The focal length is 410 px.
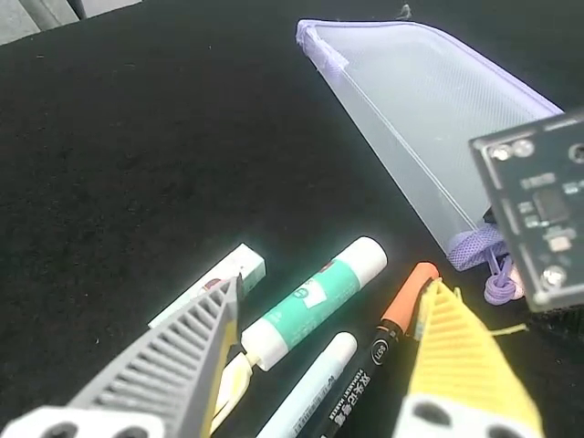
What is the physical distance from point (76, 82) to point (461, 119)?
29.6 centimetres

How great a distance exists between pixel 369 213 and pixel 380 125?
0.214 ft

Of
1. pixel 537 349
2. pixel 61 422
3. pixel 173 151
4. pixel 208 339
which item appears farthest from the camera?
pixel 173 151

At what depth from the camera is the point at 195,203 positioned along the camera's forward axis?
25.6 cm

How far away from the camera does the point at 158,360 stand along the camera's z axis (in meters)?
0.090

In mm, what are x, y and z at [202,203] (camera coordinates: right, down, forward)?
(-49, -6, 256)

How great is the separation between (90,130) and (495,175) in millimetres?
281

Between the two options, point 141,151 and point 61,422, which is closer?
point 61,422

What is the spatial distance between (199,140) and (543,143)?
23.2cm

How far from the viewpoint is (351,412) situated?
0.181m

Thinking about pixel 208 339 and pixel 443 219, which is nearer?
pixel 208 339

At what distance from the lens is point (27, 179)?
0.893 feet

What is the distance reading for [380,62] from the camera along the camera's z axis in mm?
327

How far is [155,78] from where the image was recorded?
13.26 inches

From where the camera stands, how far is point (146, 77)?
0.338 meters

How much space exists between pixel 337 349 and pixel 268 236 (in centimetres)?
7.7

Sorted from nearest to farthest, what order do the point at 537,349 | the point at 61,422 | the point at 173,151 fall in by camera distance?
the point at 61,422 → the point at 537,349 → the point at 173,151

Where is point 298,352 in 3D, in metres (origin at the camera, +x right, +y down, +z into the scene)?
(0.008, 0.066, 0.196)

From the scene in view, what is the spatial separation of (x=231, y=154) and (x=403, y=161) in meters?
0.113

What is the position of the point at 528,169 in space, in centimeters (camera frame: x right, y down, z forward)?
(5.5, -1.0, 9.2)

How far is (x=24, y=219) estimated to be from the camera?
252 millimetres

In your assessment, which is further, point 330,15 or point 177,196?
point 330,15

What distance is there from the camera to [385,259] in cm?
21.6
